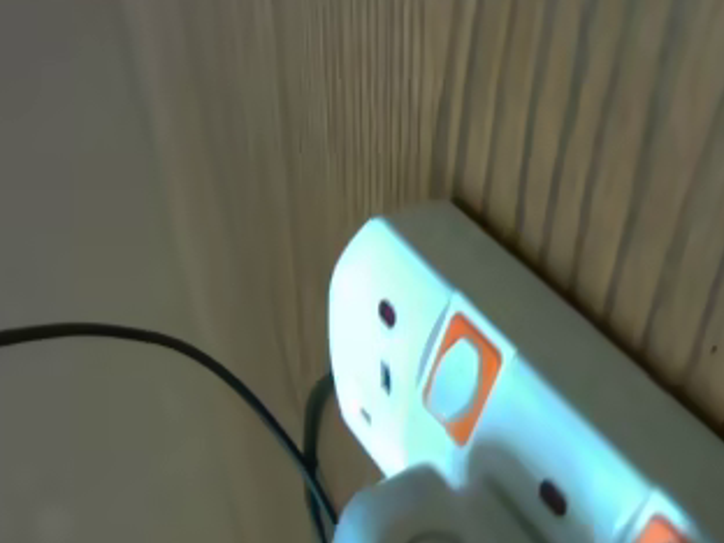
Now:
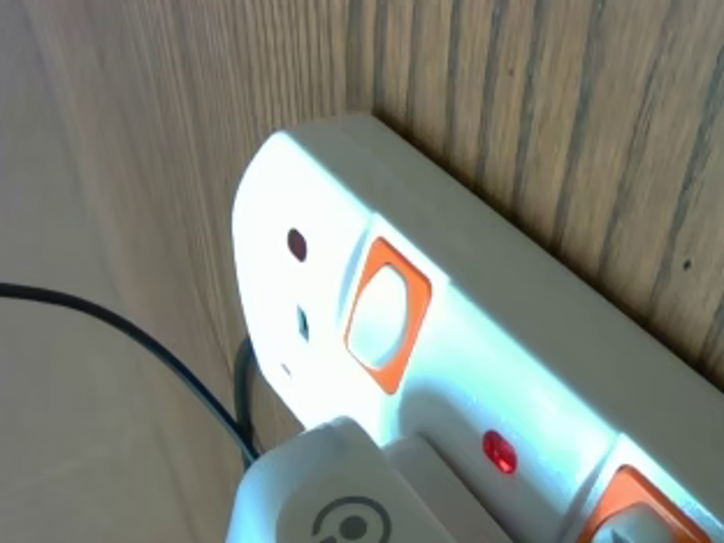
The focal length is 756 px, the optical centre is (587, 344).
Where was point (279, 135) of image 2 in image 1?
[375, 221]
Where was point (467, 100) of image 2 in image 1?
[535, 200]
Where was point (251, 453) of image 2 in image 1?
[315, 484]
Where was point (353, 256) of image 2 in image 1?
[435, 327]
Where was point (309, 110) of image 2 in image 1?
[395, 192]
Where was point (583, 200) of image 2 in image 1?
[629, 290]
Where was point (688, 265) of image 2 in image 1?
[714, 350]
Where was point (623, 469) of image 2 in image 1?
[655, 518]
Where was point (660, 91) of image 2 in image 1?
[694, 212]
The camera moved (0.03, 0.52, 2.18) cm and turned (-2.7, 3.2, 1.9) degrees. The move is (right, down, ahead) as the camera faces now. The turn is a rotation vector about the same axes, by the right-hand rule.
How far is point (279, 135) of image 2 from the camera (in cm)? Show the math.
In image 1: (375, 221)
Lens distortion: small
With the camera's turn undone = (375, 221) rotated by (2.7, -3.2, -1.9) degrees = (322, 190)
Parallax in y = 190 − 135 = 55 px
Pixels from centre = 190 − 344 = -154 px
Depth = (focal length × move down − pixels from centre × move ahead) / parallax = (756 × 0.52 − (-154) × 2.18) / 55 = (393.12 − (-335.72)) / 55 = 728.84 / 55 = 13.3 cm
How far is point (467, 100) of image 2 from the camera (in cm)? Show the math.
In image 1: (535, 200)
Lens distortion: small
With the camera's turn undone = (535, 200) rotated by (2.7, -3.2, -1.9) degrees = (486, 164)
Parallax in y = 164 − 100 = 64 px
Pixels from centre = 164 − 344 = -180 px
Depth = (focal length × move down − pixels from centre × move ahead) / parallax = (756 × 0.52 − (-180) × 2.18) / 64 = (393.12 − (-392.4)) / 64 = 785.52 / 64 = 12.3 cm
